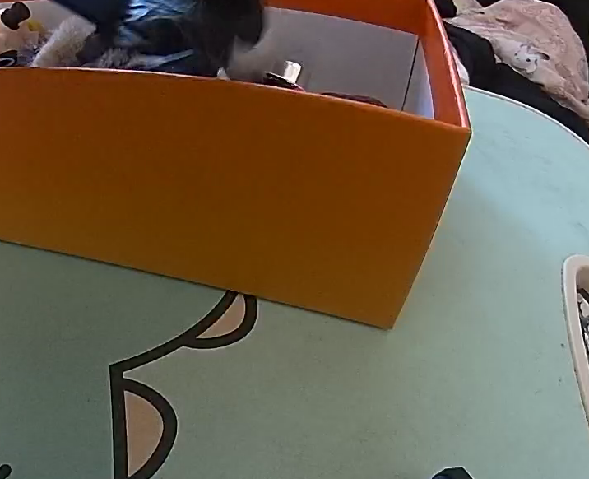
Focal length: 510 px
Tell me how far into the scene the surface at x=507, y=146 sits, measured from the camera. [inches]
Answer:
9.8 inches, roughly.
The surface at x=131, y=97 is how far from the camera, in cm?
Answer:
About 11.1 centimeters.
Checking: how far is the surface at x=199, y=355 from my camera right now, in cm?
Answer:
The surface at x=199, y=355 sits about 13.5 centimeters away.
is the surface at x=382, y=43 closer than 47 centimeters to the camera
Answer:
yes
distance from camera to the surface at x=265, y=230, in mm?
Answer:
The surface at x=265, y=230 sits about 132 millimeters away.
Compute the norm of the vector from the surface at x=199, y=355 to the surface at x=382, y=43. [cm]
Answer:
Best guess: 15.5 centimeters.
